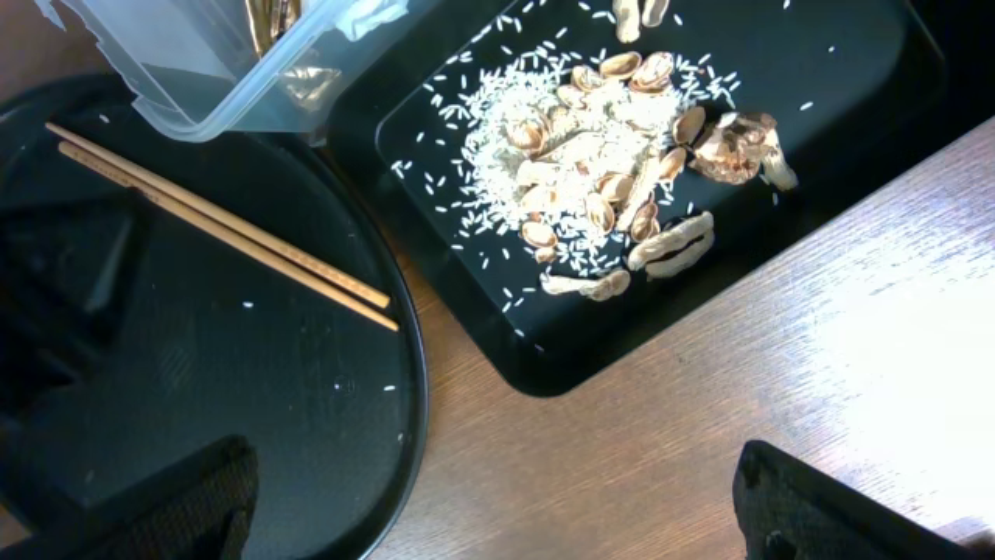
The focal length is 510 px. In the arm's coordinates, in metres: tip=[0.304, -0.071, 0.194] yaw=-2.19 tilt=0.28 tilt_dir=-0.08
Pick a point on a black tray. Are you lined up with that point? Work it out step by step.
Black tray: pixel (282, 372)
Going straight down, the gripper lands at: (546, 278)
Gap right in the picture: about -0.171 m
Gap up in the picture: about -0.069 m
Picture right, in the arm's axes = (cos(yaw), sin(yaw)) = (cos(-2.19), sin(-2.19)) = (-0.580, -0.814)
Picture up, in the arm's axes = (-sin(yaw), cos(yaw)) = (0.814, -0.580)
Move = gap right * picture right + gap up * picture up = -0.171 * (-0.580, -0.814) + (-0.069) * (0.814, -0.580) = (0.043, 0.179) m
Goal = tip + move = (0.304, -0.071) + (0.043, 0.179) = (0.347, 0.108) m
Length of the move = sqrt(0.043^2 + 0.179^2) = 0.184 m
Lined up (within 0.02 m)? 0.184 >= 0.02, so no
